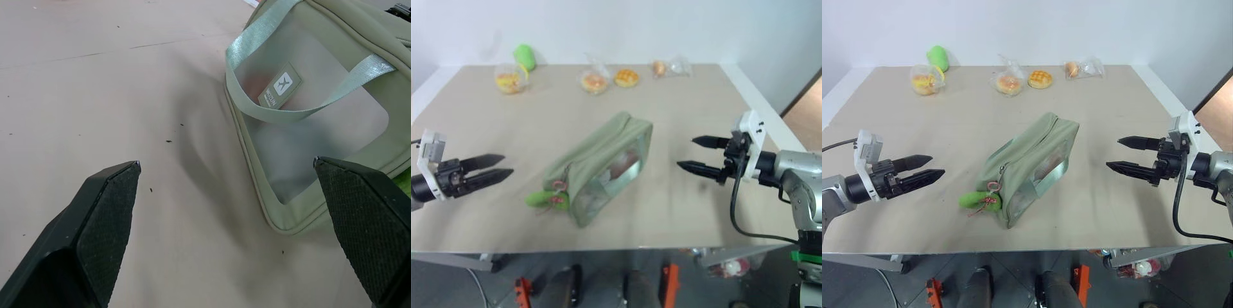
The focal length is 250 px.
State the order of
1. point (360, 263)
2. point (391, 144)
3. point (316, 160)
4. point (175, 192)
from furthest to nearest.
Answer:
point (175, 192) > point (391, 144) > point (316, 160) > point (360, 263)

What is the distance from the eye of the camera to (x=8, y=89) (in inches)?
8.48

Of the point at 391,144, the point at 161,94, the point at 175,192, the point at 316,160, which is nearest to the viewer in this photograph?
the point at 316,160

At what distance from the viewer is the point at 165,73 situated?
1.018 feet

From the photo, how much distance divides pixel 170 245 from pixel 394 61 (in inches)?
7.22

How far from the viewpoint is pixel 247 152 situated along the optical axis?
253 millimetres

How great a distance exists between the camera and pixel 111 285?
0.234 feet

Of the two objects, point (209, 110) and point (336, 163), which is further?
point (209, 110)

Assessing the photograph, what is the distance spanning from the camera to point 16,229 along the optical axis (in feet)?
0.47

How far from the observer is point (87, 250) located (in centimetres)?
6.0

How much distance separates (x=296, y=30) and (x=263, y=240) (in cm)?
18.7

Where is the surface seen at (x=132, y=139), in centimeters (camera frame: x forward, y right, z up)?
(22.5, -6.8, 1.3)

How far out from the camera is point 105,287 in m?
0.07

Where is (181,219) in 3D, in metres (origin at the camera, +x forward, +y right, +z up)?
(0.187, -0.020, -0.049)

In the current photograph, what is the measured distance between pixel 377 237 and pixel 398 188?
0.049 ft

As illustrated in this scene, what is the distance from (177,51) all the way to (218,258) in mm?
293

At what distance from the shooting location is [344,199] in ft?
0.27

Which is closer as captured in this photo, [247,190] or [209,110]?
[247,190]

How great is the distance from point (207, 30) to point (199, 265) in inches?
16.01

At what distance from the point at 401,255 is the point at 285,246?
148 mm

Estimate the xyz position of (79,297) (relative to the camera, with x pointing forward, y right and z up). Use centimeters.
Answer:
(6.0, -3.1, -3.5)

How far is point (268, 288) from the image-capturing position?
0.575 ft

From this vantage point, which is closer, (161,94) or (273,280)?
(273,280)
